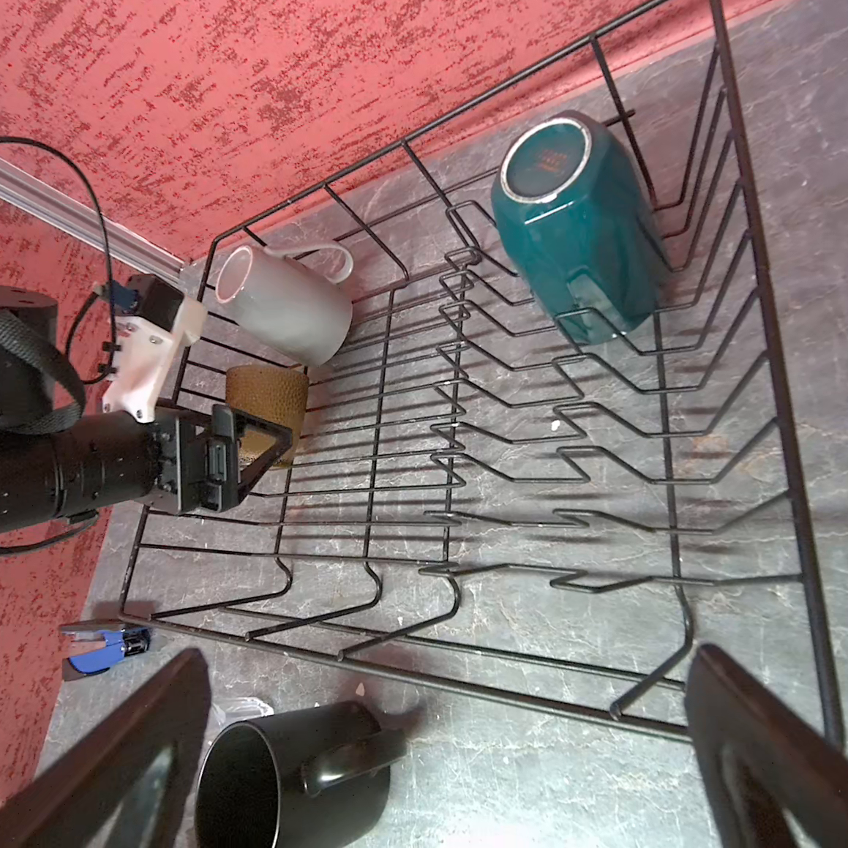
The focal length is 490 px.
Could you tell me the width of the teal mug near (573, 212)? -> 2.9 in
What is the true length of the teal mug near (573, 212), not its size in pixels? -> It's 4.8 in long.
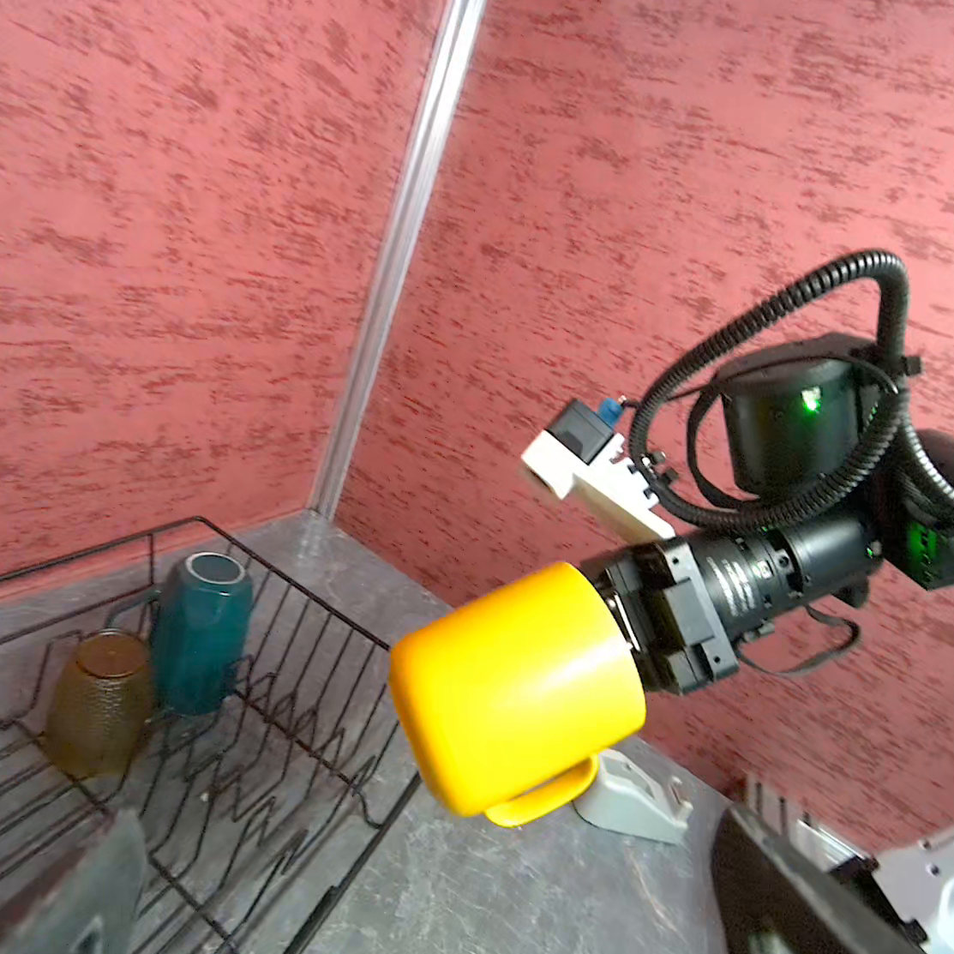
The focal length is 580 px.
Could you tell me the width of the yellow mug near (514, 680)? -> 3.9 in
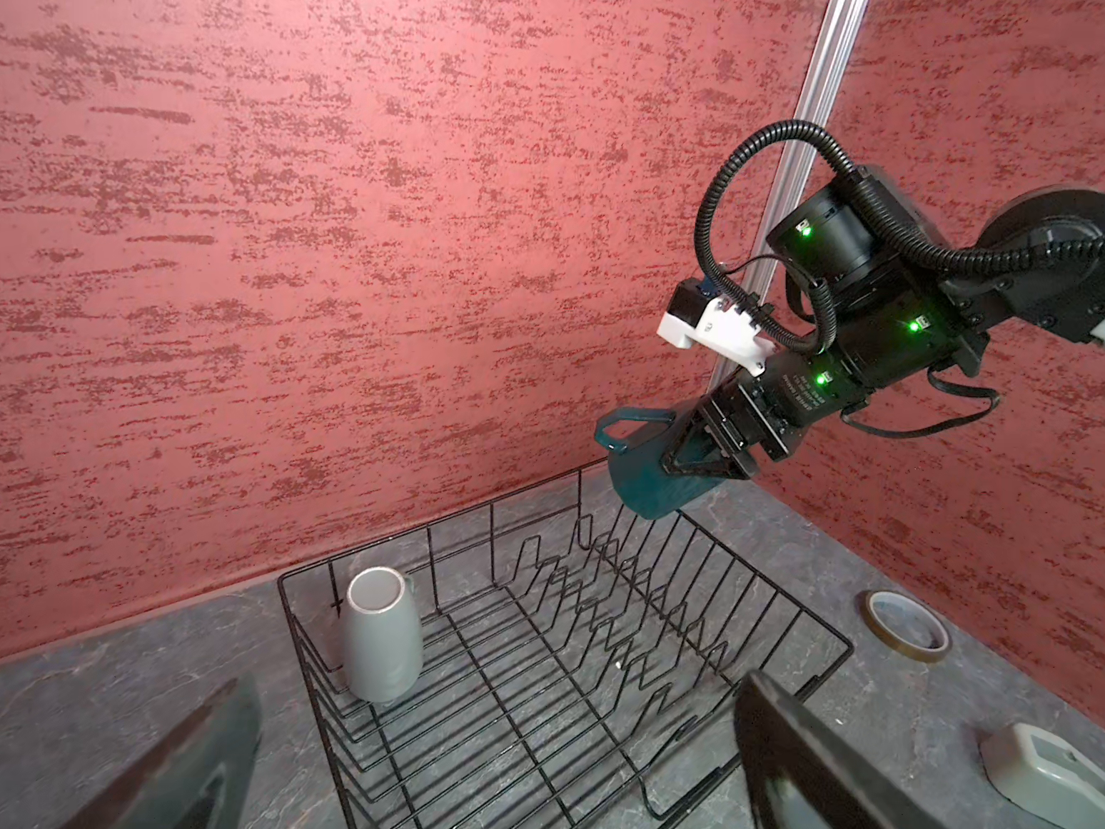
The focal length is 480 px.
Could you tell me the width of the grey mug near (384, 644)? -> 2.8 in
